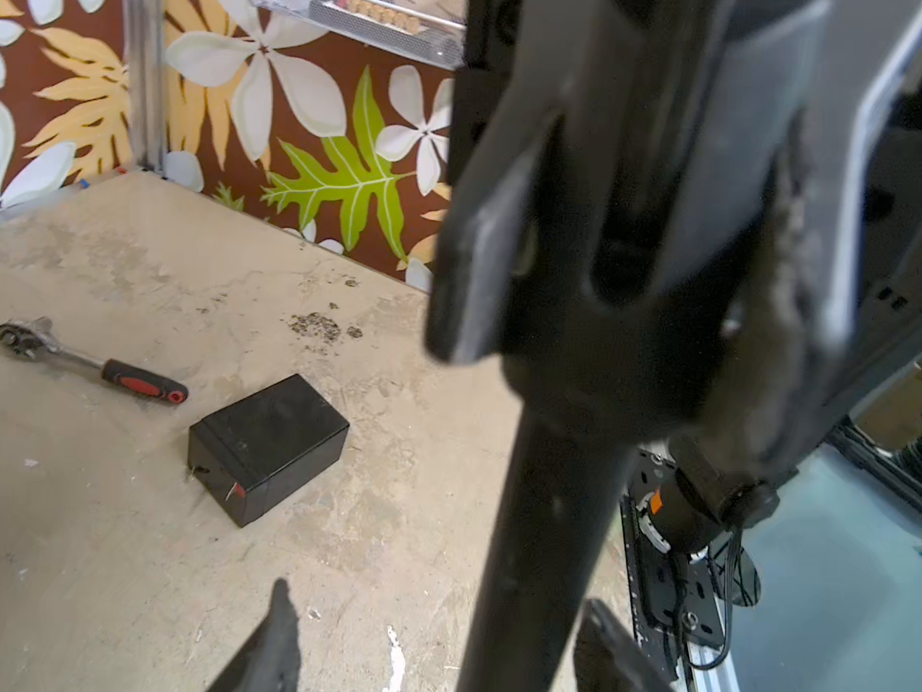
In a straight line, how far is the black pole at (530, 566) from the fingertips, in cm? 3.4
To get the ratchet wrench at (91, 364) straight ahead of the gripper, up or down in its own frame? down
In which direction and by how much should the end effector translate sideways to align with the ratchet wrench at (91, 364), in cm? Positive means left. 29.3
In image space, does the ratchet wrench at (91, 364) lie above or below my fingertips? above
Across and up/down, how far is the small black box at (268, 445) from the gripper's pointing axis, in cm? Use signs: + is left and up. 13.1, -13.3
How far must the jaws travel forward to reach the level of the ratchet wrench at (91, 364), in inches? 11.7
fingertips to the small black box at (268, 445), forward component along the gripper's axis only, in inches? 9.2
